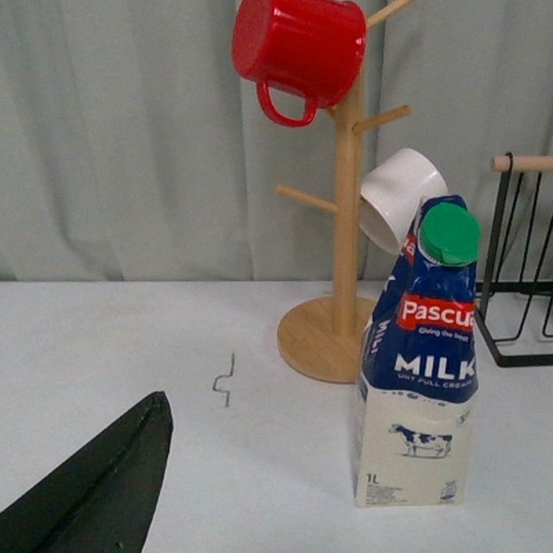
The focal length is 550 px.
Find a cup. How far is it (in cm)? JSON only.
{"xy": [299, 39], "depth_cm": 34.2}
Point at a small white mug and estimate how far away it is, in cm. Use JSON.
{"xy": [407, 178], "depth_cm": 46.3}
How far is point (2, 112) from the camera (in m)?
0.489
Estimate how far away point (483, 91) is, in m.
0.494
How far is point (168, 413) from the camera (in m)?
0.101
